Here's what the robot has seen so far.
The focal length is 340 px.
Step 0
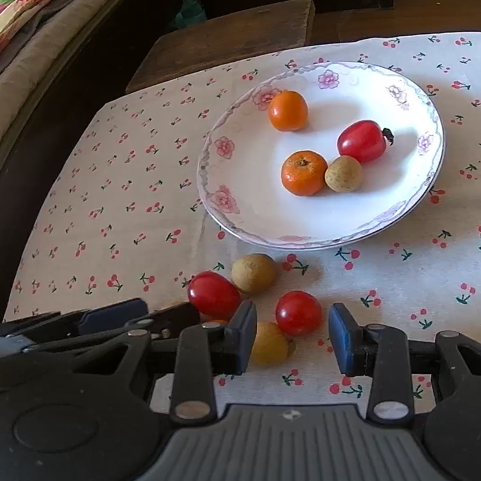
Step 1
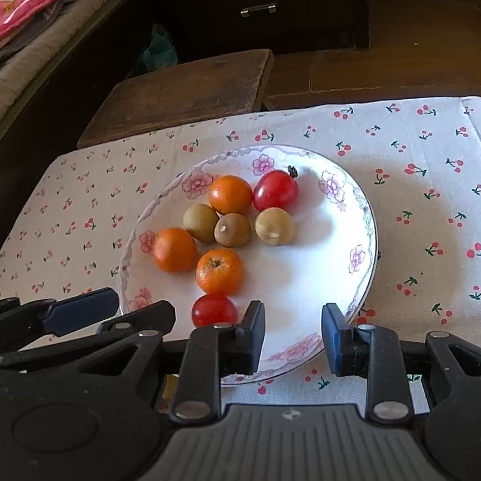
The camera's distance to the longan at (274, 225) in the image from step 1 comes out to 231 mm.
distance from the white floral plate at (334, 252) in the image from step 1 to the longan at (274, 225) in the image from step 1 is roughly 45 mm
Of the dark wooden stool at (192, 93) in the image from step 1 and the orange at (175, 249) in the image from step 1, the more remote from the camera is the dark wooden stool.
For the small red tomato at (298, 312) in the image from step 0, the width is 28 mm.
